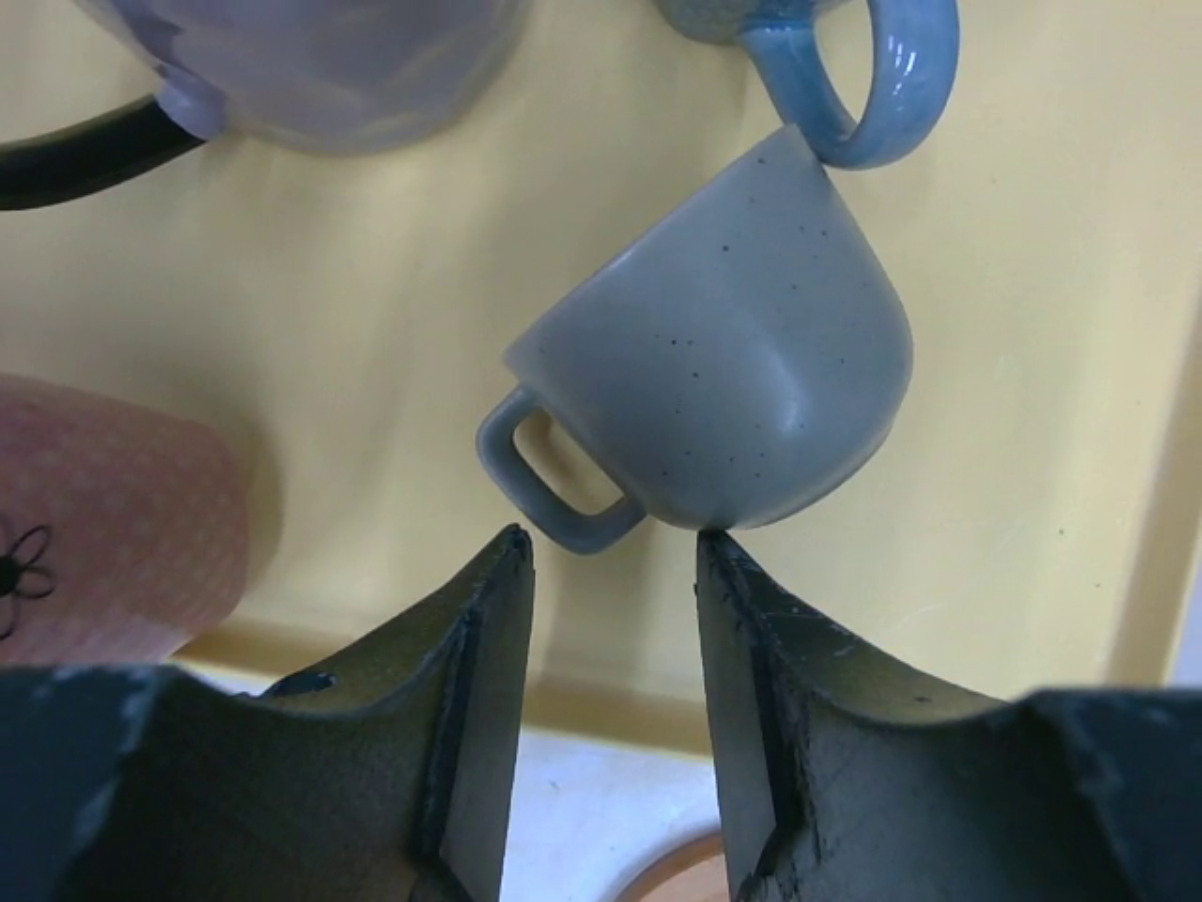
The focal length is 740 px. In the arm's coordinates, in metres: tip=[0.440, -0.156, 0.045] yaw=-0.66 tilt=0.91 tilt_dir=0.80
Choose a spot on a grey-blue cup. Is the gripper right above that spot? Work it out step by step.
Grey-blue cup: at (724, 367)
Spot straight below the gripper: (611, 543)
Offset right in the picture ≈ 0.011 m
Offset up in the picture ≈ 0.031 m
Picture right, in the arm's axes = (cos(yaw), sin(yaw)) = (cos(-0.66), sin(-0.66)) = (0.790, -0.613)
Picture up, in the arm's axes = (-sin(yaw), cos(yaw)) = (0.613, 0.790)
Move = offset right × picture right + offset up × picture up = 0.011 × (0.790, -0.613) + 0.031 × (0.613, 0.790) = (0.028, 0.018) m
New position = tip + move = (0.440, -0.156) + (0.028, 0.018) = (0.468, -0.138) m
Length of the move = √(0.028² + 0.018²) = 0.033 m
Lined up (within 0.02 m)? 0.033 ≥ 0.02, so no
